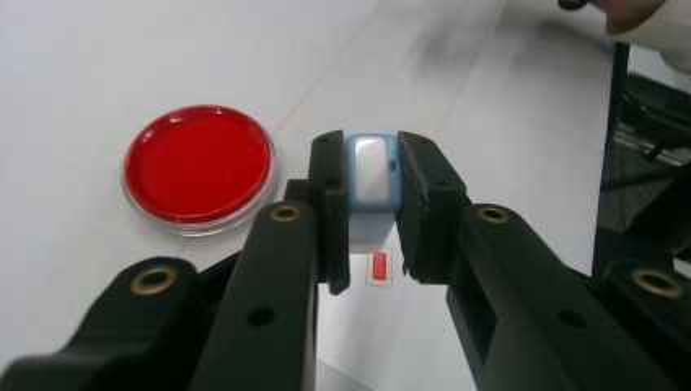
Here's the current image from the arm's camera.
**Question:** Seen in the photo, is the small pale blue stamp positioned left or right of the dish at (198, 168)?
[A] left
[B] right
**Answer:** [B] right

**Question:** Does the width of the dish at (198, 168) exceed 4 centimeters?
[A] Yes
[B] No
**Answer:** [A] Yes

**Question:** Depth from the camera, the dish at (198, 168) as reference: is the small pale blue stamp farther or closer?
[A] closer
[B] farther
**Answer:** [A] closer

